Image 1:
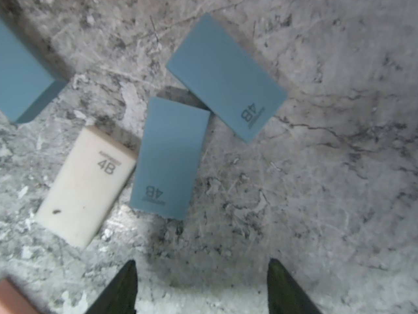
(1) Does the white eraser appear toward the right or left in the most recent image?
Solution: left
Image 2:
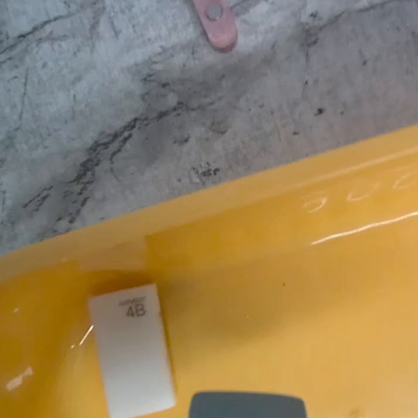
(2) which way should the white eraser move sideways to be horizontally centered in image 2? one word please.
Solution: right
